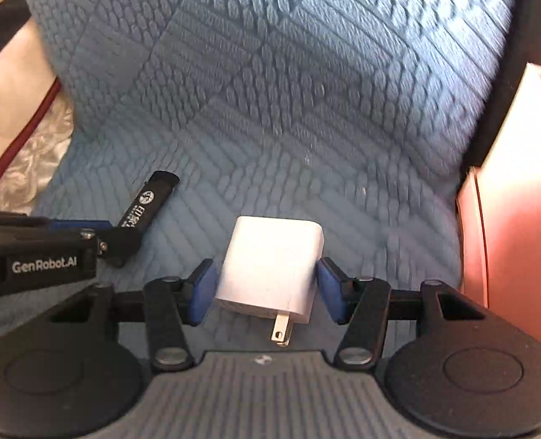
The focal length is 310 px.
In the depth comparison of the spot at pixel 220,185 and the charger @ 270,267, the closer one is the charger @ 270,267.
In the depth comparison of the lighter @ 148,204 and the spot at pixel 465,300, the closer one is the spot at pixel 465,300.
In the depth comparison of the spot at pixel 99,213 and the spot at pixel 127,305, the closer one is the spot at pixel 127,305.
